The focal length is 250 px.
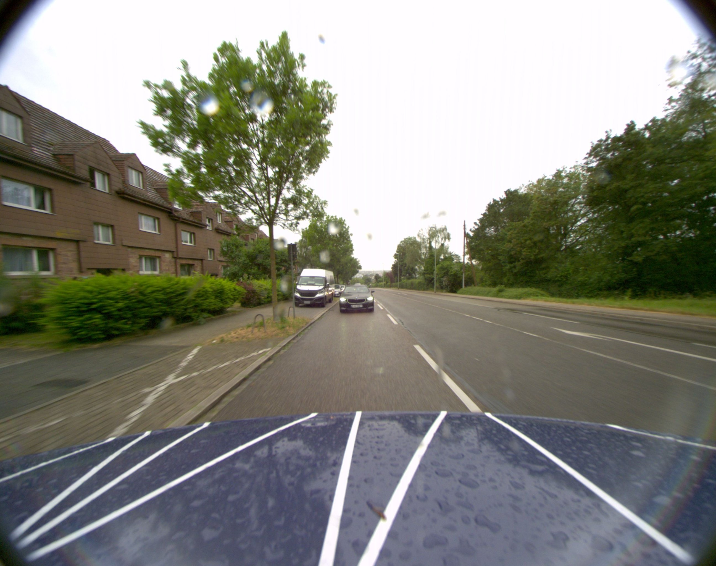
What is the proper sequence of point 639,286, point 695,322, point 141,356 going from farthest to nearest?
point 639,286
point 695,322
point 141,356

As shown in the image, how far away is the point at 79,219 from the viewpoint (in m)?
12.2

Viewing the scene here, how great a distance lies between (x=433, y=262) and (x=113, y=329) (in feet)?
154

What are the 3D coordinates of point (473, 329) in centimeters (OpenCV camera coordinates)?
(378, 147, 837)

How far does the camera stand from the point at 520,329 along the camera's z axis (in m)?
8.46

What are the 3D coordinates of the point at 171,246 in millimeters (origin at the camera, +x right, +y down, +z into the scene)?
(-13546, -2799, 18114)

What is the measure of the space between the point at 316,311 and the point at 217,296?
563 cm

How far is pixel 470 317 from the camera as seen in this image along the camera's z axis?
11.2m

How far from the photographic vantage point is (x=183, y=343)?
6820 millimetres

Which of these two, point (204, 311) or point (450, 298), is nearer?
point (204, 311)

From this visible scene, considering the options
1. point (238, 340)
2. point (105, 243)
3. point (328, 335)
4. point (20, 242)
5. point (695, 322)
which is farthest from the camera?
point (105, 243)

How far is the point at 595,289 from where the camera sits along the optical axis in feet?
68.9

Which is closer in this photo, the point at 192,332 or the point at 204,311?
the point at 192,332

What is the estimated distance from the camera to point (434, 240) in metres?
48.3

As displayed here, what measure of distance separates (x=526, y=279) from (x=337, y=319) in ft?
81.6

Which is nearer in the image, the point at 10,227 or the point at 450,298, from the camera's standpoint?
the point at 10,227

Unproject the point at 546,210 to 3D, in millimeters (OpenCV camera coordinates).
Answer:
(18650, -7469, 25066)

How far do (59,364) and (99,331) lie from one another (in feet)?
3.38

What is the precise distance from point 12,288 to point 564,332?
48.2 ft

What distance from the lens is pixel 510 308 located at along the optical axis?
15.4m

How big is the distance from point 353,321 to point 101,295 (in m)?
7.83

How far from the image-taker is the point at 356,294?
14.2 metres

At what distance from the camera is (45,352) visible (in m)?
5.63
